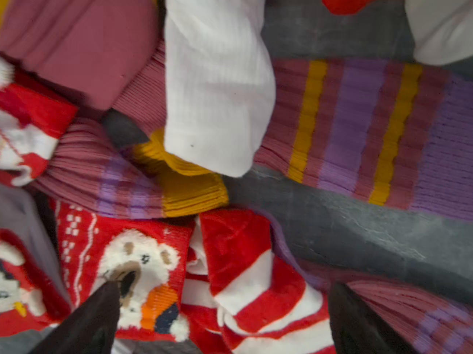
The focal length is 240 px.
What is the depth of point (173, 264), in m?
0.151
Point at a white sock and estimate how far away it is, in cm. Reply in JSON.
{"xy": [220, 78], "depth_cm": 13.1}
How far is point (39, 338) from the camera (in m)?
0.220
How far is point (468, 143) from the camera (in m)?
0.143
